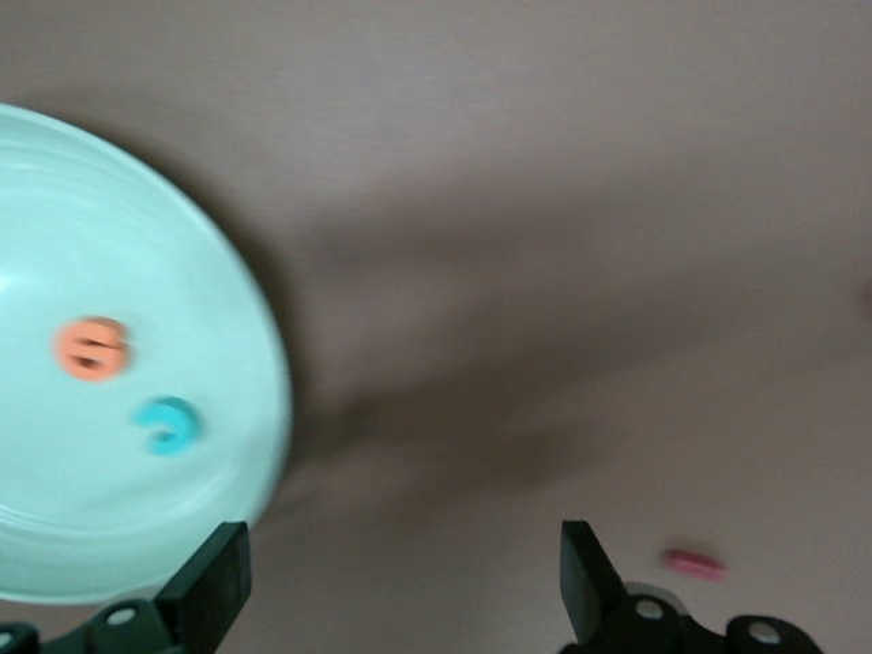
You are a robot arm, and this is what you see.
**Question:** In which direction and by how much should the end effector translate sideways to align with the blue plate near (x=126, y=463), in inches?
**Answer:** 4.9 inches left, roughly.

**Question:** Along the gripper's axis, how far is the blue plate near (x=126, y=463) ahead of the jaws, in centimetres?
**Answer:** I'd say 6.0 centimetres.

